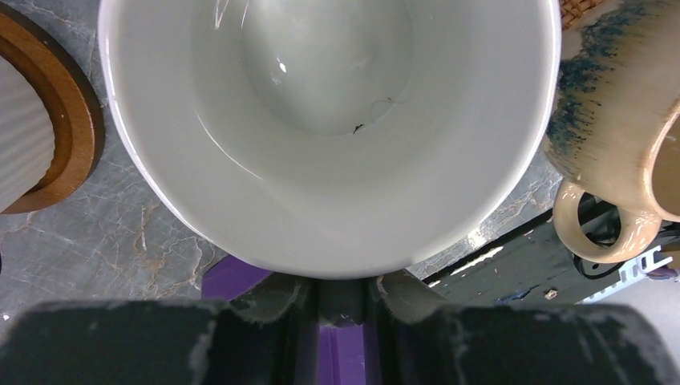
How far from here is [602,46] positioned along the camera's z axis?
140 mm

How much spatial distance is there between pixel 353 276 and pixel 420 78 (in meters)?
0.087

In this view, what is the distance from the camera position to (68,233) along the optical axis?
0.208m

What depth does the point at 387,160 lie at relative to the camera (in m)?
0.130

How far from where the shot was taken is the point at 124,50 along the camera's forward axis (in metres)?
0.082

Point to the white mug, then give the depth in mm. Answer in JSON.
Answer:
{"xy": [329, 120], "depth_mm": 163}

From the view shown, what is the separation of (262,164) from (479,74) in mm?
77

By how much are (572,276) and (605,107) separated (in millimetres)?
216

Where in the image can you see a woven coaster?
(583,9)

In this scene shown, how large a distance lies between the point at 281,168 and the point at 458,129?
0.063m

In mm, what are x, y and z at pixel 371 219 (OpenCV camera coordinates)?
(8, 8, 108)

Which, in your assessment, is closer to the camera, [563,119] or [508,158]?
[508,158]

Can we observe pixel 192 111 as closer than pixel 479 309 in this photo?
No

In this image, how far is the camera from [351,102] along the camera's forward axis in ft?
0.519

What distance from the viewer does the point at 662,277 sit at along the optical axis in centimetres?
32.5

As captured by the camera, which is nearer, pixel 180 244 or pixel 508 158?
pixel 508 158

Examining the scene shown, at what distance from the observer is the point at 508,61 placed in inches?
3.60

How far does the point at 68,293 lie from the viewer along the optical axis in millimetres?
229

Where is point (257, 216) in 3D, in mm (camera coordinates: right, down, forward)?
(-27, 7, 104)
